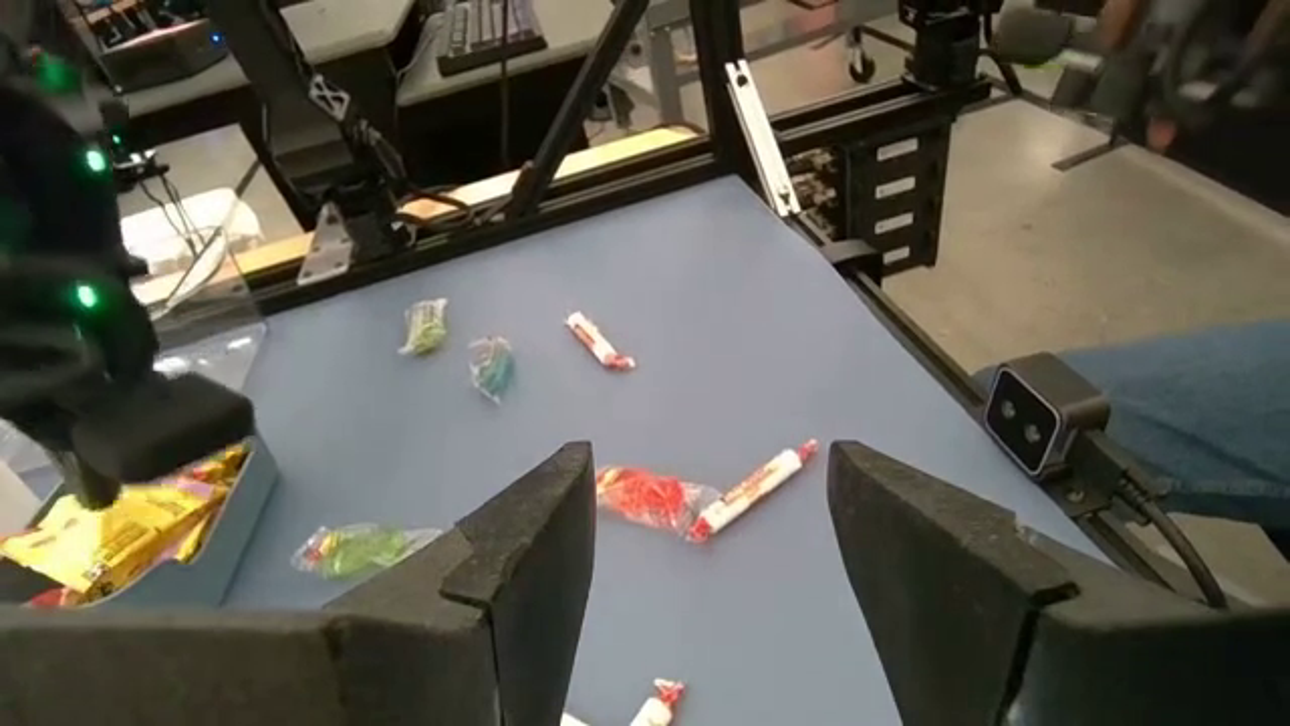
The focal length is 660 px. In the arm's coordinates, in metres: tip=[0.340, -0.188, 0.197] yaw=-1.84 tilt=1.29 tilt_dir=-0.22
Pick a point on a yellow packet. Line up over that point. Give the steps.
Yellow packet: at (91, 547)
Where the gripper would land: below the image
Offset right in the image ≈ -0.340 m
Offset up in the image ≈ 0.147 m
Image right, in the arm's axes = (cos(yaw), sin(yaw)) = (cos(-1.84), sin(-1.84)) = (-0.266, -0.964)
Image up, in the arm's axes = (-sin(yaw), cos(yaw)) = (0.964, -0.266)
Move = offset right × image right + offset up × image up = -0.340 × (-0.266, -0.964) + 0.147 × (0.964, -0.266) = (0.232, 0.289) m
Target = tip + move = (0.340, -0.188) + (0.232, 0.289) = (0.572, 0.101) m
Distance to move = √(0.232² + 0.289²) = 0.371 m
Lined up to begin with (within 0.02 m)? 0.371 ≥ 0.02, so no
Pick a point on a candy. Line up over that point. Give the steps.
Candy: at (615, 361)
Where the gripper would land: below the image
Offset right in the image ≈ -0.065 m
Offset up in the image ≈ 0.292 m
Image right, in the arm's axes = (cos(yaw), sin(yaw)) = (cos(-1.84), sin(-1.84)) = (-0.266, -0.964)
Image up, in the arm's axes = (-sin(yaw), cos(yaw)) = (0.964, -0.266)
Move = offset right × image right + offset up × image up = -0.065 × (-0.266, -0.964) + 0.292 × (0.964, -0.266) = (0.299, -0.015) m
Target = tip + move = (0.340, -0.188) + (0.299, -0.015) = (0.639, -0.203) m
Distance to move = √(0.299² + (-0.015)²) = 0.299 m
Lined up to begin with (within 0.02 m)? 0.299 ≥ 0.02, so no
